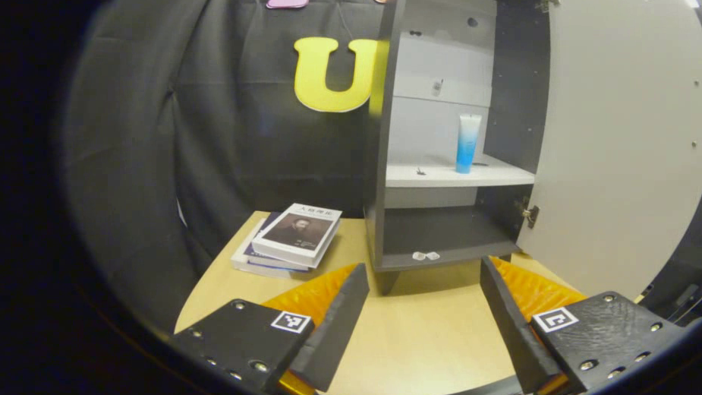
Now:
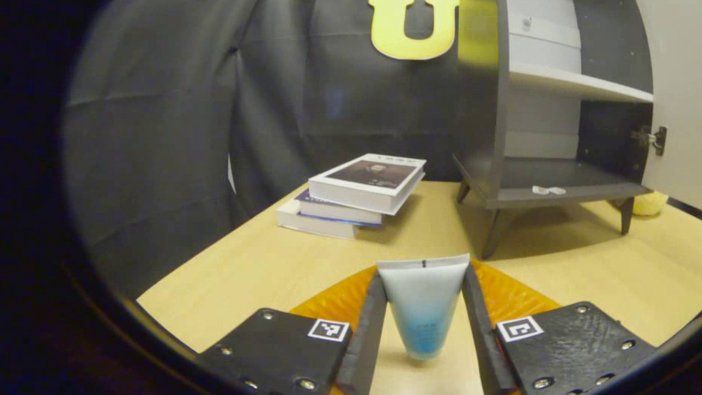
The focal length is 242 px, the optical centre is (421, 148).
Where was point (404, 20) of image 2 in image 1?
[326, 68]
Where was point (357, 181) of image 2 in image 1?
[286, 243]
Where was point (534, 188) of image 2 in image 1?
[415, 253]
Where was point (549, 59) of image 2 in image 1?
[453, 123]
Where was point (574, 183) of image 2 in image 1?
[453, 245]
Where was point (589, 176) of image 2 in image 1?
[473, 234]
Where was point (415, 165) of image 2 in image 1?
[332, 219]
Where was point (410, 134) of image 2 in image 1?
[331, 178]
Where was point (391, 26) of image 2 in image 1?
[313, 76]
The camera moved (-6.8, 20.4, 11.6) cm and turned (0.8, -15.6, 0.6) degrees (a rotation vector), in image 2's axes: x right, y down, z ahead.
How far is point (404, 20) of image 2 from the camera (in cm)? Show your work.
In image 1: (326, 68)
Lens distortion: too large to triangulate
Depth ≈ 76.4 cm
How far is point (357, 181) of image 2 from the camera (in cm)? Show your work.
In image 1: (286, 243)
Lens distortion: too large to triangulate
Depth ≈ 44.6 cm
